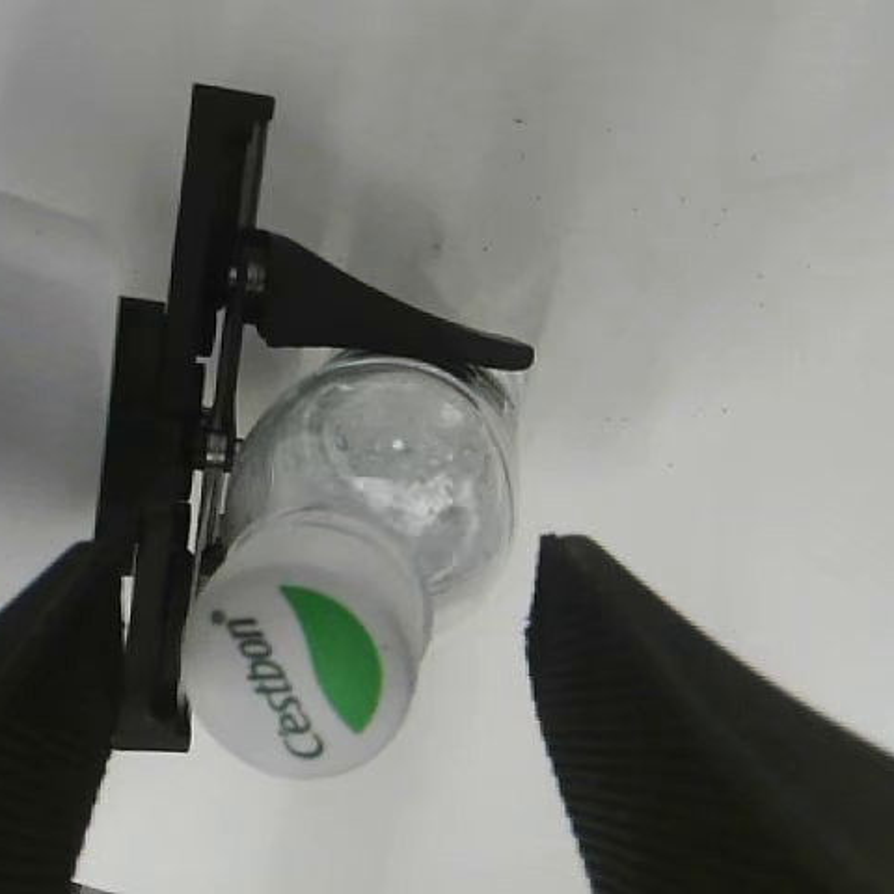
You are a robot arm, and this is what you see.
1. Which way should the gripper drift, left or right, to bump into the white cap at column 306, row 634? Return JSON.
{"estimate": "left"}
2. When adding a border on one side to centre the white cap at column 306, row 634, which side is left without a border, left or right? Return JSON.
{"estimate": "right"}
